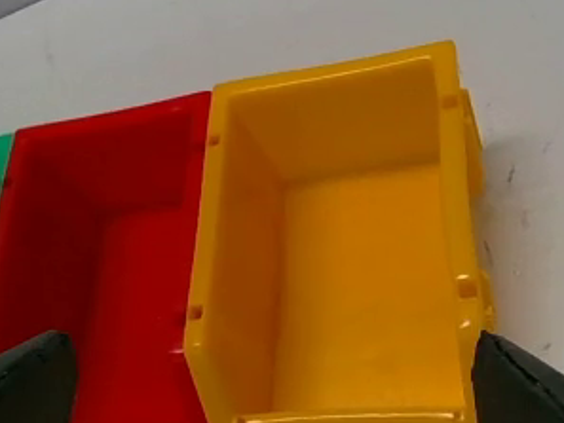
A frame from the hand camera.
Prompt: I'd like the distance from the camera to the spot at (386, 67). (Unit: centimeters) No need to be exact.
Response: 34 cm

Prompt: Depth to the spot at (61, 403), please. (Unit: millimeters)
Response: 141 mm

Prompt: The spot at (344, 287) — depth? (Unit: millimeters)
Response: 381 mm

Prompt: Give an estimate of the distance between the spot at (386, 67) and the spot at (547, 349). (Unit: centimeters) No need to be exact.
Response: 15 cm

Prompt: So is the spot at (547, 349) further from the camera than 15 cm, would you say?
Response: yes

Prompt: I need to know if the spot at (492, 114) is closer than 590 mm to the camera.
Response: yes

